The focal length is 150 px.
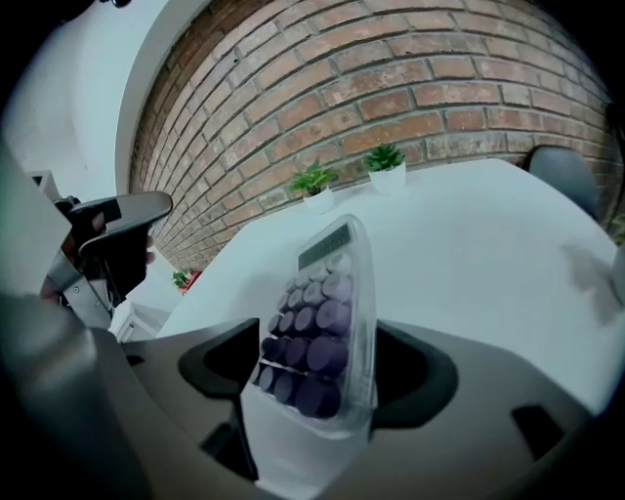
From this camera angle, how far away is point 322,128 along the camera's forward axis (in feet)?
0.89

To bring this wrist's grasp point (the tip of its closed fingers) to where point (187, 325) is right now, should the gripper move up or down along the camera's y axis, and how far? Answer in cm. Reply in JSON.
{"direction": "down", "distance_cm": 9.3}

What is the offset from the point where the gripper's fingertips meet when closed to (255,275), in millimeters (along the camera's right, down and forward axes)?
(-89, -8, 126)

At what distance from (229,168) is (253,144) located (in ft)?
0.41

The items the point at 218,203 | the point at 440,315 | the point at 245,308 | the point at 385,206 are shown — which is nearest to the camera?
the point at 440,315

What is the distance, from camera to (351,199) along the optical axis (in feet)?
0.95

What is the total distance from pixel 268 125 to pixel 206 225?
55.3 centimetres

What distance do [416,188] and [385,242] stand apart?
0.15m

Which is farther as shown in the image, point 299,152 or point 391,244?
point 299,152

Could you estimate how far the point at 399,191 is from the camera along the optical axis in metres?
0.23

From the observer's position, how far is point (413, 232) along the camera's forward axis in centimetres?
15.5

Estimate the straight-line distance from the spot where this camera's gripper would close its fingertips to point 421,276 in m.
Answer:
0.11

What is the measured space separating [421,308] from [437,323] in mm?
18

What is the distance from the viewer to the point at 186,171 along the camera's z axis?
43.2 cm

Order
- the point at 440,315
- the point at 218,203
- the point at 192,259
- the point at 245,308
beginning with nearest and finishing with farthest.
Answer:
1. the point at 440,315
2. the point at 245,308
3. the point at 218,203
4. the point at 192,259

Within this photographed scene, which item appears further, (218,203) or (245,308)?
(218,203)

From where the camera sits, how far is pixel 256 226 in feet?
1.45

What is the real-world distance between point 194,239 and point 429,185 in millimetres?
1061

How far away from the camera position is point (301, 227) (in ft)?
0.96

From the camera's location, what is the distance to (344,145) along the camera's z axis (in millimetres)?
286

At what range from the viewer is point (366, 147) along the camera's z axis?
0.909 ft

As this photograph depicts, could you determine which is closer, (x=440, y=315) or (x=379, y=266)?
(x=440, y=315)

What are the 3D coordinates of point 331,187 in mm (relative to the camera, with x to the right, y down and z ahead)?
(47, -156, 362)

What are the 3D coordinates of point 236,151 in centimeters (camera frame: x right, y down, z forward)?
(-21.9, -27.7, 35.1)

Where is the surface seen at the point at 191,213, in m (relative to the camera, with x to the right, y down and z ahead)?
(-0.590, -0.170, 0.588)

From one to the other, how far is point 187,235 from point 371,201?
1.01 m

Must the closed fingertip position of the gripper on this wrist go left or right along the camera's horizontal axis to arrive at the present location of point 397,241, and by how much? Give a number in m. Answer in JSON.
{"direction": "right", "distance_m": 0.105}
